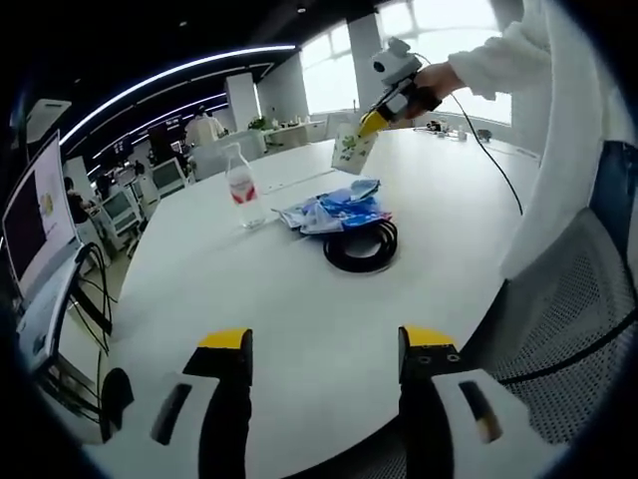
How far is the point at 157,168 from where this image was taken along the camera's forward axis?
1873mm

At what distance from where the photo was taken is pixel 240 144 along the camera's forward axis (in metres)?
1.186

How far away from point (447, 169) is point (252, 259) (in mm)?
636

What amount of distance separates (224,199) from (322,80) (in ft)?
13.388

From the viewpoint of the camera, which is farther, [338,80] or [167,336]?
[338,80]

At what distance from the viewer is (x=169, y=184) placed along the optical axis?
2.053 m

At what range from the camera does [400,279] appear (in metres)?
0.256

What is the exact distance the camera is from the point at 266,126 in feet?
10.910

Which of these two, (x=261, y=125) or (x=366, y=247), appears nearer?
(x=366, y=247)

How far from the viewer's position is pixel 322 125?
3.283m

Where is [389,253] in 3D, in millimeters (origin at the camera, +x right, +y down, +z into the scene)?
(89, 23, 284)

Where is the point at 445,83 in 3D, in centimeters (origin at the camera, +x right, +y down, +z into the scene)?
(20.6, -26.5, 24.5)

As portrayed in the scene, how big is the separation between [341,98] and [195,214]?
12.146 feet

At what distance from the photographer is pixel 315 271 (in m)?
0.291

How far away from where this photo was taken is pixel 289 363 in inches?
7.21

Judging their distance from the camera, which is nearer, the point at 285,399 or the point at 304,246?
the point at 285,399

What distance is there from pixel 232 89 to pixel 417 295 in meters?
6.377

